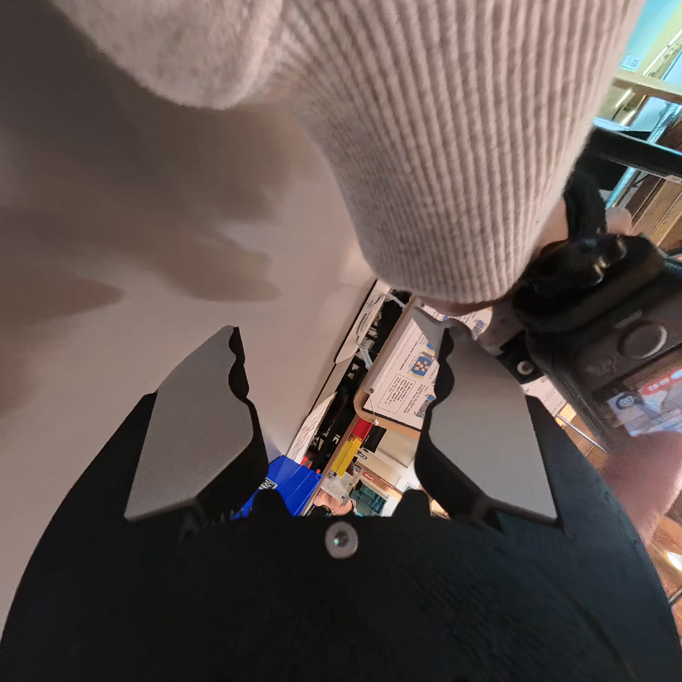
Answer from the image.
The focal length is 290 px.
Q1. What's the 3D distance the table at (111, 295) to the spot at pixel (404, 209) (cm)?
A1. 13.9 centimetres

Q2. between the table at (111, 295) and the spot at pixel (109, 42) which is further from camera
A2. the table at (111, 295)

Q3. The spot at pixel (364, 393) — depth (cm)?
A3. 57.6 centimetres

Q4. Say the depth of the spot at pixel (467, 238). Give it in cm.
A4. 7.4 centimetres

Q5. Can you tell how much farther the camera is from the spot at pixel (211, 394) than from the spot at pixel (523, 490) (cm)?
A5. 2.4 centimetres

Q6. From the camera, how far is the spot at pixel (404, 209) (cm)?
A6. 7.4 centimetres

